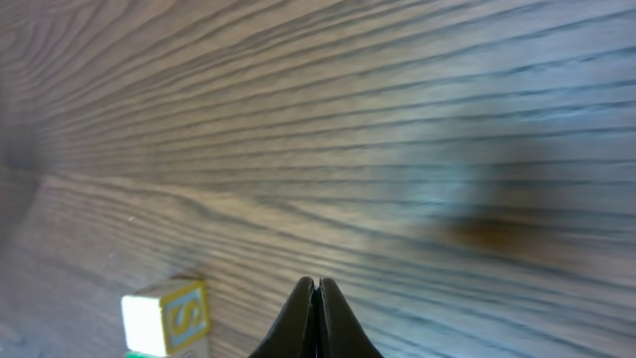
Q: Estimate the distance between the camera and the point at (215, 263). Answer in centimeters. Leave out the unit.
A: 17.6
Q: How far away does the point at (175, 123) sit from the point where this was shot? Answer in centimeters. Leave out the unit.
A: 18.6
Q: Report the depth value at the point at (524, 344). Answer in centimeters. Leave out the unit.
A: 10.8
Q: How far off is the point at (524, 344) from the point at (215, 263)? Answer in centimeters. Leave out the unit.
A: 14.3
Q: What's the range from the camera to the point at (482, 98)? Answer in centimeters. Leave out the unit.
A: 11.1
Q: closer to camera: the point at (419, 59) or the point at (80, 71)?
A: point at (419, 59)
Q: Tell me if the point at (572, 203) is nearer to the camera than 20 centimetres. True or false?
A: True
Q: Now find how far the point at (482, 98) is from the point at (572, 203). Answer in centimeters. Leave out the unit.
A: 4.3
